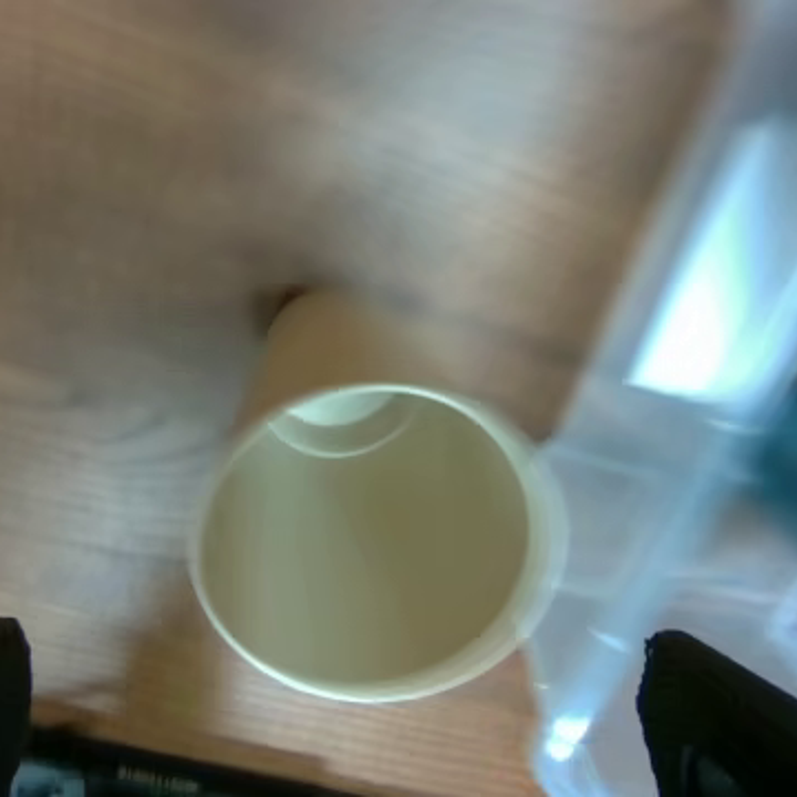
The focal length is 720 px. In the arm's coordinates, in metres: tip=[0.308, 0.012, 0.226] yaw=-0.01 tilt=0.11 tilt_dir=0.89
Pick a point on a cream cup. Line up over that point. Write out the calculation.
Cream cup: pixel (370, 543)
Spot straight below the gripper: (305, 279)
Gap right in the image ≈ 0.021 m
Gap up in the image ≈ -0.074 m
Image right, in the arm's axes = (cos(yaw), sin(yaw)) = (cos(-0.01), sin(-0.01)) = (1.000, -0.010)
Image up, in the arm's axes = (-sin(yaw), cos(yaw)) = (0.010, 1.000)
Move = gap right · image right + gap up · image up = 0.021 · (1.000, -0.010) + (-0.074) · (0.010, 1.000) = (0.020, -0.074) m
Target = tip + move = (0.308, 0.012) + (0.020, -0.074) = (0.328, -0.062) m
Length of the move = √(0.020² + (-0.074)²) = 0.077 m
Lined up to begin with (within 0.02 m)? 0.077 ≥ 0.02, so no
